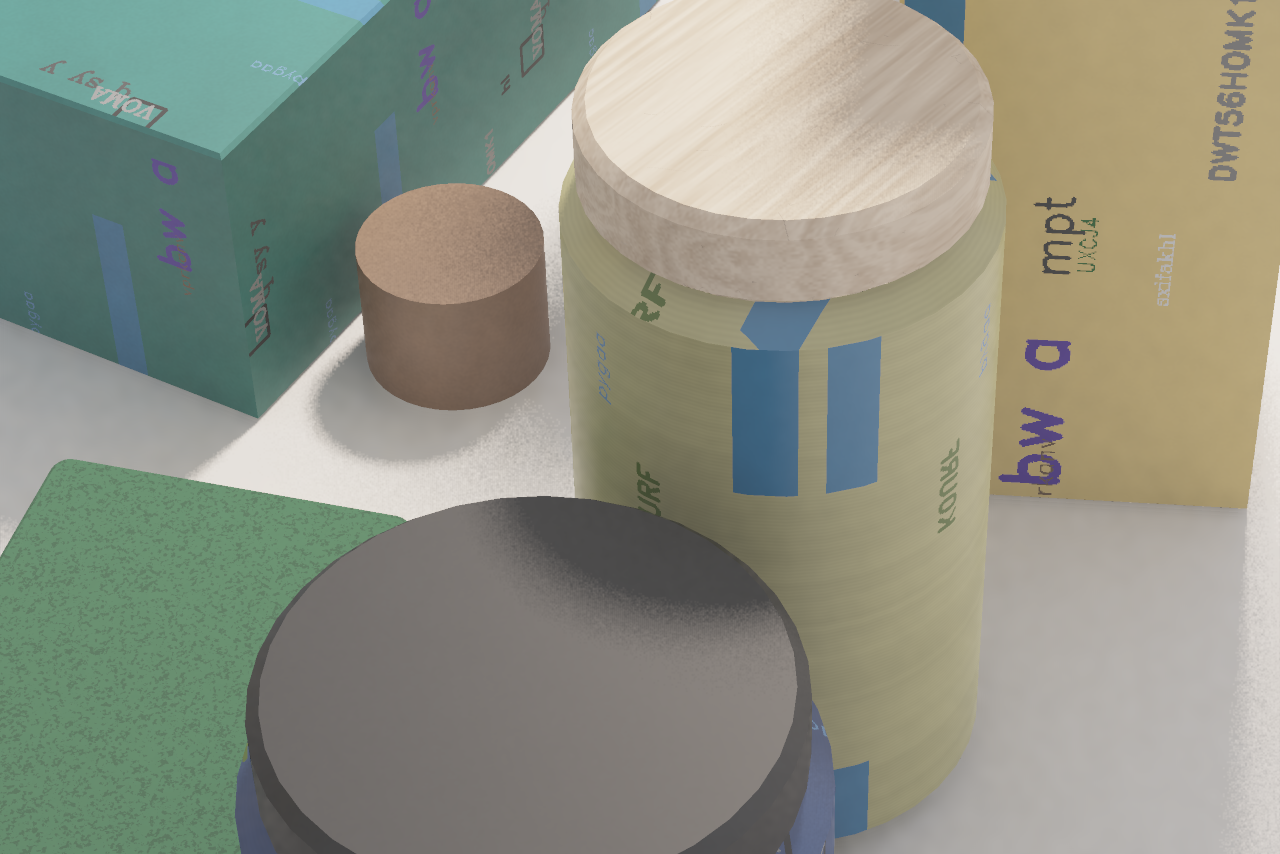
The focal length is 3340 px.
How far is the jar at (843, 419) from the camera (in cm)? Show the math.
Real size ~ 6.4 cm
Opposite edges: (570, 419), (993, 419)
Size in pixels = 993 - 570 = 423 px
Distance = focal length * real size / size in pixels = 3340 * 6.4 / 423 = 50.5 cm
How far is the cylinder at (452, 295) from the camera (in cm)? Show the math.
Real size ~ 4.4 cm
Opposite edges: (445, 184), (460, 409)
Size in pixels = sqrt((460 - 445)**2 + (409 - 184)**2) = 225 px
Distance = focal length * real size / size in pixels = 3340 * 4.4 / 225 = 65.3 cm
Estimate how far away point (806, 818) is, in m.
0.455
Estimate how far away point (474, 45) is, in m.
0.658
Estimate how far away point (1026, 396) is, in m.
0.593
